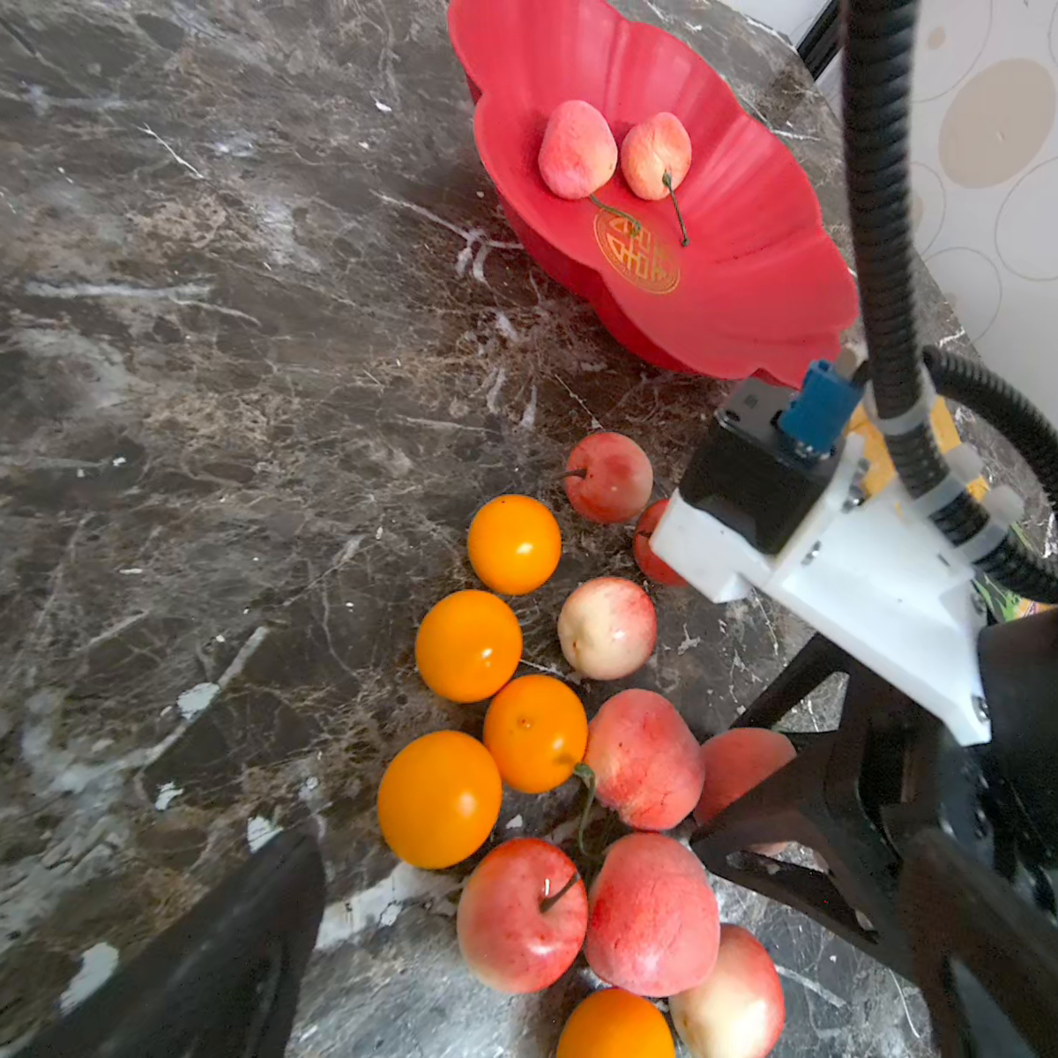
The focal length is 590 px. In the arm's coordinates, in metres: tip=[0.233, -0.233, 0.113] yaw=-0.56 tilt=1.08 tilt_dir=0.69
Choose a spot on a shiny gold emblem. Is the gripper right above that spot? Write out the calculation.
Shiny gold emblem: pixel (644, 258)
Going straight down, the gripper lands at: (444, 875)
Offset right in the image ≈ 0.080 m
Offset up in the image ≈ 0.298 m
Image right, in the arm's axes = (cos(yaw), sin(yaw)) = (cos(-0.56), sin(-0.56)) = (0.847, -0.531)
Image up, in the arm's axes = (-sin(yaw), cos(yaw)) = (0.531, 0.847)
Move = offset right × image right + offset up × image up = 0.080 × (0.847, -0.531) + 0.298 × (0.531, 0.847) = (0.226, 0.210) m
Target = tip + move = (0.233, -0.233) + (0.226, 0.210) = (0.459, -0.023) m
Length of the move = √(0.226² + 0.210²) = 0.309 m
Lined up (within 0.02 m)? 0.309 ≥ 0.02, so no
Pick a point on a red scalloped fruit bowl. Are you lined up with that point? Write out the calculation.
Red scalloped fruit bowl: pixel (733, 306)
Going straight down, the gripper lands at: (444, 875)
Offset right in the image ≈ 0.143 m
Offset up in the image ≈ 0.294 m
Image right, in the arm's axes = (cos(yaw), sin(yaw)) = (cos(-0.56), sin(-0.56)) = (0.847, -0.531)
Image up, in the arm's axes = (-sin(yaw), cos(yaw)) = (0.531, 0.847)
Move = offset right × image right + offset up × image up = 0.143 × (0.847, -0.531) + 0.294 × (0.531, 0.847) = (0.277, 0.173) m
Target = tip + move = (0.233, -0.233) + (0.277, 0.173) = (0.510, -0.060) m
Length of the move = √(0.277² + 0.173²) = 0.327 m
Lined up (within 0.02 m)? 0.327 ≥ 0.02, so no
